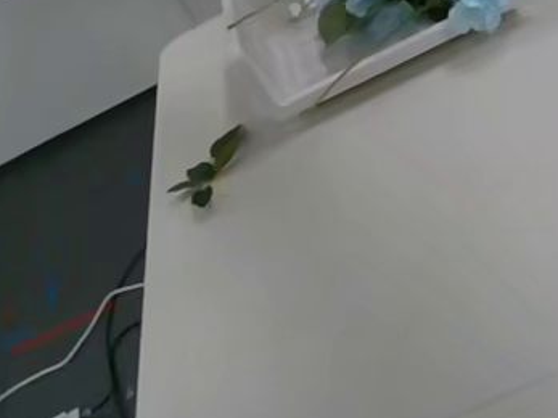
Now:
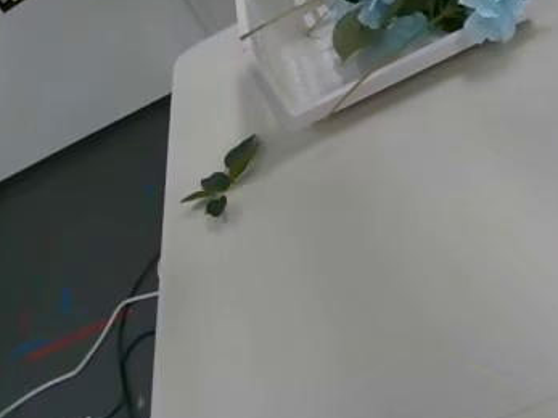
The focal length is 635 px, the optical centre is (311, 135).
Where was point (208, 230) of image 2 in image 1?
[194, 220]
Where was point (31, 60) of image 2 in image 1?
[16, 50]
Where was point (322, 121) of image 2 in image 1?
[309, 110]
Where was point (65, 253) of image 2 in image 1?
[52, 244]
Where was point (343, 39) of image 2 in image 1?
[328, 28]
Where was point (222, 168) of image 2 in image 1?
[208, 157]
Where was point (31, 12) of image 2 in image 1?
[17, 1]
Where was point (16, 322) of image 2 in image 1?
[3, 314]
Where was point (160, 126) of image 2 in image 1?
[147, 116]
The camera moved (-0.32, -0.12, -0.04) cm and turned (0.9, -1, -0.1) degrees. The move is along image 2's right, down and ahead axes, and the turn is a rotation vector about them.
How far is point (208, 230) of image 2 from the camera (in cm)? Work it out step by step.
Same point in image 1: (194, 220)
Lens distortion: small
With the camera's turn undone = (194, 220) rotated by (-0.9, 1, 0.1) degrees = (205, 230)
Parallax in x = 205 - 208 = -3 px, too small to triangulate
Depth by eye ≈ 75.6 cm
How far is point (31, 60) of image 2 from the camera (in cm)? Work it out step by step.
Same point in image 1: (16, 50)
Lens distortion: small
With the camera's turn undone = (16, 50) rotated by (-0.9, 1, 0.1) degrees = (30, 60)
Parallax in x = 30 - 31 = -1 px, too small to triangulate
Depth by eye ≈ 242.9 cm
